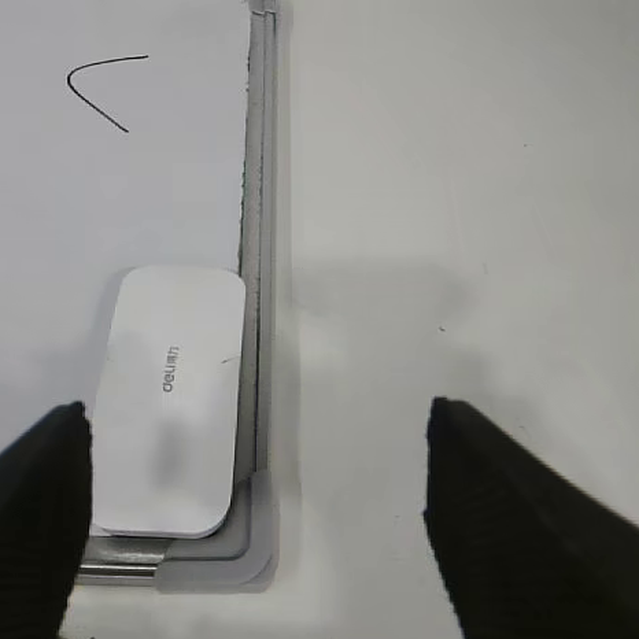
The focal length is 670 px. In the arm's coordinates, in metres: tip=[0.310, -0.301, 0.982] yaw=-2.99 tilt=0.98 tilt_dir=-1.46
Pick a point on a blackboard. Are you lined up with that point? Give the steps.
Blackboard: at (28, 205)
Spot straight below the gripper: (225, 606)
Error right in the picture ≈ -0.119 m
Error up in the picture ≈ 0.221 m
Picture right, in the arm's axes = (cos(yaw), sin(yaw)) = (cos(-2.99), sin(-2.99)) = (-0.989, -0.151)
Picture up, in the arm's axes = (-sin(yaw), cos(yaw)) = (0.151, -0.989)
Move = error right * picture right + error up * picture up = -0.119 * (-0.989, -0.151) + 0.221 * (0.151, -0.989) = (0.151, -0.201) m
Goal = tip + move = (0.310, -0.301) + (0.151, -0.201) = (0.461, -0.502) m
Length of the move = sqrt(0.151^2 + (-0.201)^2) = 0.251 m
Lined up (within 0.02 m)? 0.251 >= 0.02, so no
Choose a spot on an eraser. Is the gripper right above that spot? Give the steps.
Eraser: at (169, 402)
Spot straight below the gripper: (225, 606)
Error right in the picture ≈ -0.027 m
Error up in the picture ≈ 0.076 m
Picture right, in the arm's axes = (cos(yaw), sin(yaw)) = (cos(-2.99), sin(-2.99)) = (-0.989, -0.151)
Picture up, in the arm's axes = (-sin(yaw), cos(yaw)) = (0.151, -0.989)
Move = error right * picture right + error up * picture up = -0.027 * (-0.989, -0.151) + 0.076 * (0.151, -0.989) = (0.038, -0.071) m
Goal = tip + move = (0.310, -0.301) + (0.038, -0.071) = (0.348, -0.372) m
Length of the move = sqrt(0.038^2 + (-0.071)^2) = 0.081 m
Lined up (within 0.02 m)? 0.081 >= 0.02, so no
